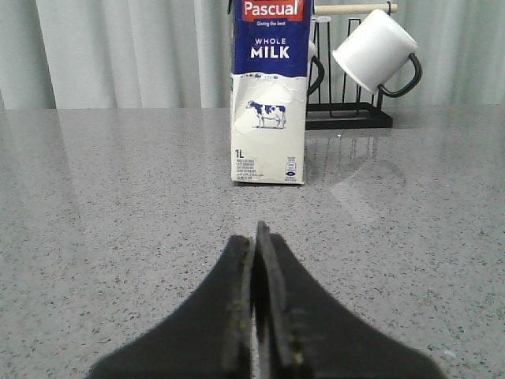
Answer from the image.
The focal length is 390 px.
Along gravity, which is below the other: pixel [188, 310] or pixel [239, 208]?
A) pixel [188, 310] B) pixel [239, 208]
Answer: B
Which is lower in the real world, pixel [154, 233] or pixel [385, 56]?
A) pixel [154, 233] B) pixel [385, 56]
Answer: A
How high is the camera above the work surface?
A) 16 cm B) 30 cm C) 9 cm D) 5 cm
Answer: A
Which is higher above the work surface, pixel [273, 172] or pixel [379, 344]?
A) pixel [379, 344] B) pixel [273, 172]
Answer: A
